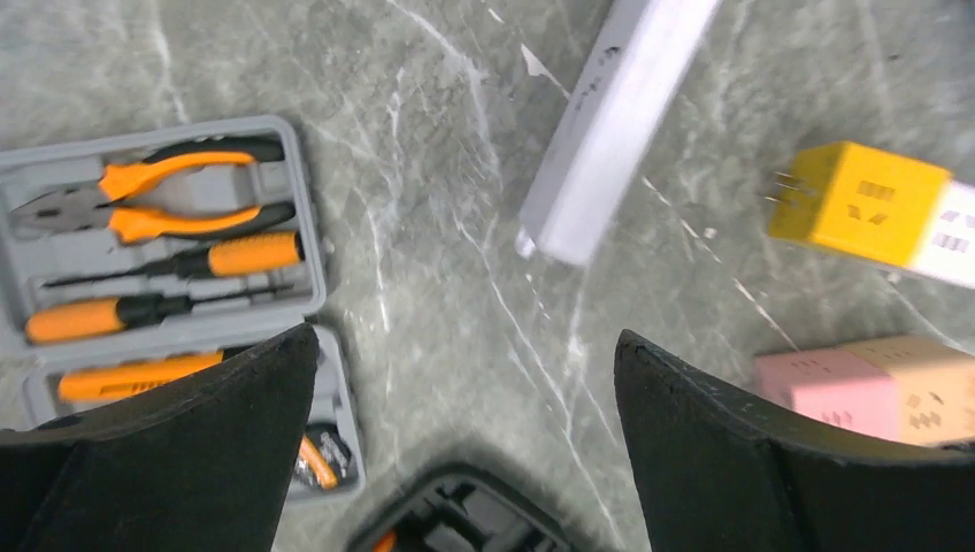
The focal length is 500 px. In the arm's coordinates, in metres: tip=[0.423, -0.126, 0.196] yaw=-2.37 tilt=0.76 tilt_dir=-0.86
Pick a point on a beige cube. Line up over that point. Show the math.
Beige cube: pixel (929, 368)
Where the gripper would land: (463, 269)
Gap right in the image ≈ 0.287 m
Gap up in the image ≈ -0.055 m
Image right, in the arm's axes = (cos(yaw), sin(yaw)) = (cos(-2.37), sin(-2.37)) = (-0.717, -0.697)
Image up, in the arm's axes = (-sin(yaw), cos(yaw)) = (0.697, -0.717)
Move = gap right × image right + gap up × image up = 0.287 × (-0.717, -0.697) + (-0.055) × (0.697, -0.717) = (-0.244, -0.161) m
Goal = tip + move = (0.423, -0.126) + (-0.244, -0.161) = (0.179, -0.287) m
Distance to move = √((-0.244)² + (-0.161)²) = 0.292 m
Lined up before moving (within 0.02 m)? 0.292 ≥ 0.02, so no
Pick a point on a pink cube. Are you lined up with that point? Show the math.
Pink cube: pixel (821, 382)
Where the gripper would land: (463, 269)
Gap right in the image ≈ 0.219 m
Gap up in the image ≈ -0.063 m
Image right, in the arm's axes = (cos(yaw), sin(yaw)) = (cos(-2.37), sin(-2.37)) = (-0.717, -0.697)
Image up, in the arm's axes = (-sin(yaw), cos(yaw)) = (0.697, -0.717)
Move = gap right × image right + gap up × image up = 0.219 × (-0.717, -0.697) + (-0.063) × (0.697, -0.717) = (-0.201, -0.107) m
Goal = tip + move = (0.423, -0.126) + (-0.201, -0.107) = (0.222, -0.233) m
Distance to move = √((-0.201)² + (-0.107)²) = 0.228 m
Lined up (within 0.02 m)? 0.228 ≥ 0.02, so no
